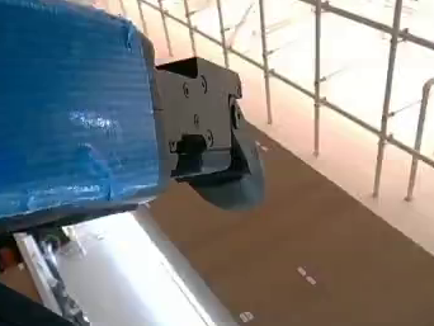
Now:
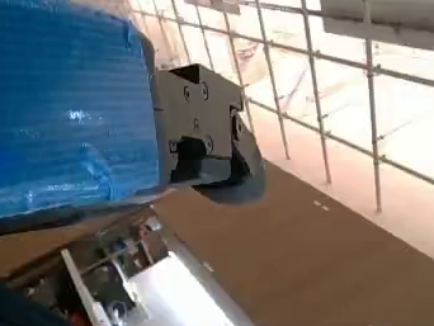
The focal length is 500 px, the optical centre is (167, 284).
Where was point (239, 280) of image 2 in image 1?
[176, 219]
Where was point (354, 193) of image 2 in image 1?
[294, 135]
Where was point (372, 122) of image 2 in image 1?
[316, 62]
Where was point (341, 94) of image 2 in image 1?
[288, 30]
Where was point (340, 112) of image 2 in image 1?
[285, 49]
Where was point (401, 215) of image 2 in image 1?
[337, 159]
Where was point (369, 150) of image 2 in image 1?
[311, 91]
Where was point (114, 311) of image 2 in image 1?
[48, 245]
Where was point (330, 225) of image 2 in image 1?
[268, 166]
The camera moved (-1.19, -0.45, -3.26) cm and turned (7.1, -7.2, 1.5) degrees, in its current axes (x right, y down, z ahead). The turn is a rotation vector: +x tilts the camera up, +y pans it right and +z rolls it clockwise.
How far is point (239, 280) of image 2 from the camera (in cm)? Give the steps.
Match in image 1: (176, 219)
Lens distortion: small
Corrected for the turn = (176, 219) rotated by (-7.1, 7.2, -1.5) degrees = (238, 280)
Parallax in x = 238 - 239 = -1 px, too small to triangulate
Depth: about 270.7 cm
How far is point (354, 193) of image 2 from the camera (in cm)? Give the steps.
Match in image 1: (294, 135)
Lens distortion: small
Corrected for the turn = (294, 135) rotated by (-7.1, 7.2, -1.5) degrees = (355, 192)
Parallax in x = 355 - 354 = 1 px, too small to triangulate
Depth: about 341.8 cm
